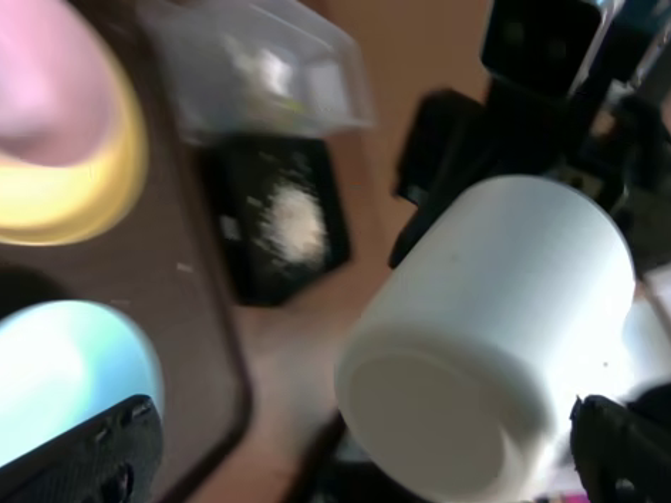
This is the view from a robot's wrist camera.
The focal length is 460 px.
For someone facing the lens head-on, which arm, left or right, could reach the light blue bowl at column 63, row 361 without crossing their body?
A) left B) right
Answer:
B
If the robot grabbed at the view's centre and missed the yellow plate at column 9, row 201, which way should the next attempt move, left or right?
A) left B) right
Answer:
A
